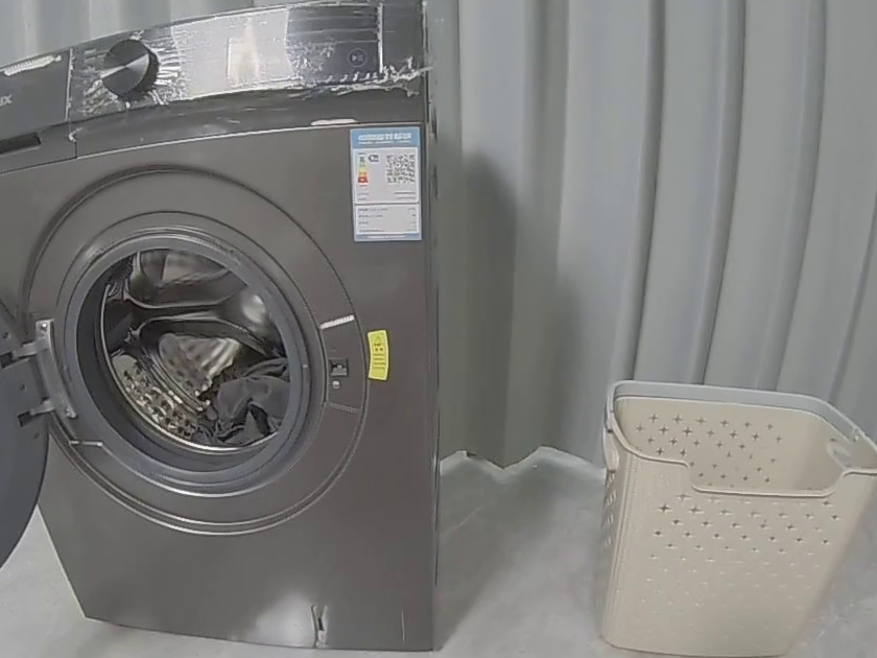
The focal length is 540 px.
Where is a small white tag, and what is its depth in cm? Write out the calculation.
Position in the image: (381, 151)
Opposite edges: (385, 128), (388, 240)
Size in pixels = √((388 - 385)² + (240 - 128)²) = 112 px
Actual size ≈ 11.1 cm
Depth = focal length · actual size / size in pixels = 540 · 11.1 / 112 = 53.5 cm
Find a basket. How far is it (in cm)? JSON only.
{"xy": [778, 497], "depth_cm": 61.8}
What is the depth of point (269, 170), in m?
0.511
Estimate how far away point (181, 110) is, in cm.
48.0
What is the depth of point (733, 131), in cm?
97.2
